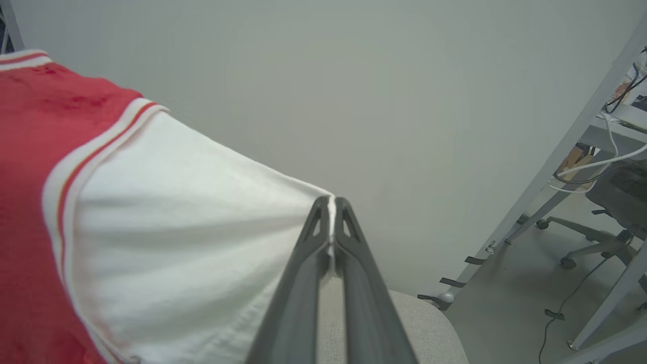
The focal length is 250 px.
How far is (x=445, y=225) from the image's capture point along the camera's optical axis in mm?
540

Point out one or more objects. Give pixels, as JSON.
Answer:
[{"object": "office chair", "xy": [606, 202]}, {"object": "garment", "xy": [177, 237]}]

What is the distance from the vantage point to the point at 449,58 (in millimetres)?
387

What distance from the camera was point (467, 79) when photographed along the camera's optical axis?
0.395m

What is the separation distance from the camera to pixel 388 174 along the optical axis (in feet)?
1.649

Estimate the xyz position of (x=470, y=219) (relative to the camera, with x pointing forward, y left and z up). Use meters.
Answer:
(0.520, -0.313, -0.082)

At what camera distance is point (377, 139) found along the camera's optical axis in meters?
0.472

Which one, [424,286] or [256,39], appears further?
[424,286]

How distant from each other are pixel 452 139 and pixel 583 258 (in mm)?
1769

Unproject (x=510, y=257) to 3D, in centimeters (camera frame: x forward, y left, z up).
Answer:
(133.2, -103.0, -42.3)

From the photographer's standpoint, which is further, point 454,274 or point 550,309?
point 550,309

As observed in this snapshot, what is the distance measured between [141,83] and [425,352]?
741 millimetres

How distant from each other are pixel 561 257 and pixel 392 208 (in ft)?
5.203

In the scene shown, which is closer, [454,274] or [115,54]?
[115,54]

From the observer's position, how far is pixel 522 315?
3.289ft

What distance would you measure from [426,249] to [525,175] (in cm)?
25.5

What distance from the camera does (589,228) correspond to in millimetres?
1502

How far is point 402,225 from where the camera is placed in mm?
558
